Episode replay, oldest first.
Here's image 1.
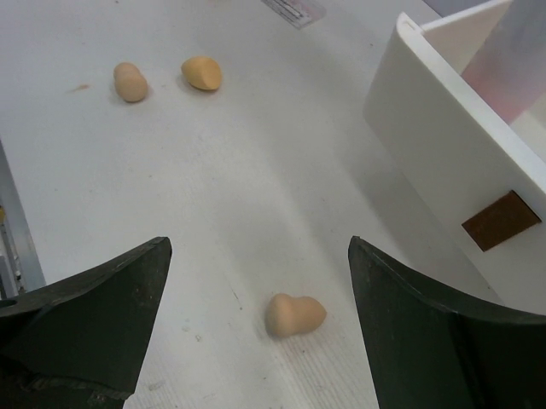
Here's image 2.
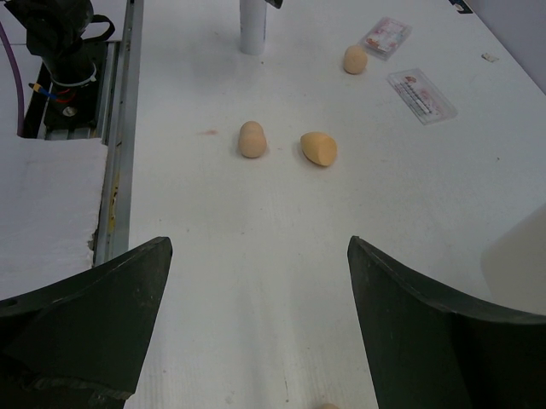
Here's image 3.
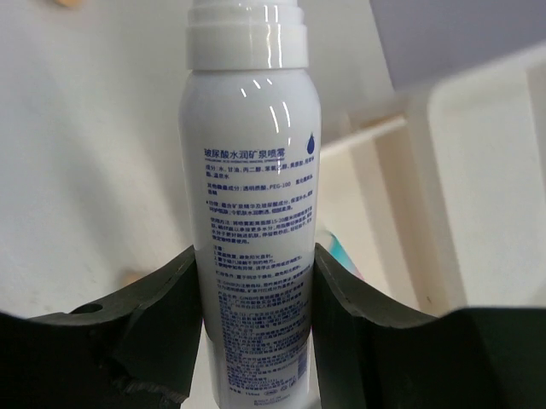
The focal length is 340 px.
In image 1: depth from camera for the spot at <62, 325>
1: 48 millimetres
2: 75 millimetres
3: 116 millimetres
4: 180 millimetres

2: 75 millimetres

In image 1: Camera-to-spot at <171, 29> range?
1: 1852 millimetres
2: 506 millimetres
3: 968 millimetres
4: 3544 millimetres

2: 506 millimetres

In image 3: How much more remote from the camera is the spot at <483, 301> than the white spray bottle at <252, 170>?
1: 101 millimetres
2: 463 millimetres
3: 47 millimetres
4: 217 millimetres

4: 217 millimetres

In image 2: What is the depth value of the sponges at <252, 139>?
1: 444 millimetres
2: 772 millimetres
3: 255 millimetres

1: 444 millimetres

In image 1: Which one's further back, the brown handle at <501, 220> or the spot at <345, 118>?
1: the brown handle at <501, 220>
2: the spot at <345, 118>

2: the spot at <345, 118>

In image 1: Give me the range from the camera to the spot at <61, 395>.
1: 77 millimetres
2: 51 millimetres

1: 77 millimetres

